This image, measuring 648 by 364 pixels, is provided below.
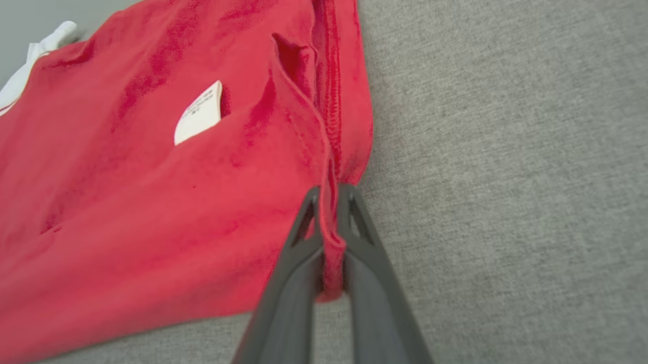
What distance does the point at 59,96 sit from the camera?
0.836ft

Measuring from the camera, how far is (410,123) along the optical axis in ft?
0.44

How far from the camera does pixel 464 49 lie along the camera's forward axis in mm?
136

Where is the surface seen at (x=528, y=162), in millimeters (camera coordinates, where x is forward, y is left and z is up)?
(113, -68, 6)

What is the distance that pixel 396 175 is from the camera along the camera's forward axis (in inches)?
5.07

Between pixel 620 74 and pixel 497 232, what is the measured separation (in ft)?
0.23

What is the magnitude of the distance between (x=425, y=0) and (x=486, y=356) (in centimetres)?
14.5

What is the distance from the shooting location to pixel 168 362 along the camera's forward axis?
0.14 m

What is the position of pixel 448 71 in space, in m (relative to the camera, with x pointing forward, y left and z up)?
(0.136, -0.050, 0.045)

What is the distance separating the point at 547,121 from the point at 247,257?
0.12 metres

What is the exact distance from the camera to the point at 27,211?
0.21 meters

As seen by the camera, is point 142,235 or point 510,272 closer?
point 510,272

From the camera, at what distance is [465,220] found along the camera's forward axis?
0.376ft

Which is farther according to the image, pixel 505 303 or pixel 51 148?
pixel 51 148

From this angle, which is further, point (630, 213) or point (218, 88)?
point (218, 88)

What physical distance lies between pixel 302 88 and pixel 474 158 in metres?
0.07

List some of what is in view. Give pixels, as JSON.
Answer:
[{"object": "hem", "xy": [330, 150]}]

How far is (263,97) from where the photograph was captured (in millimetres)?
143
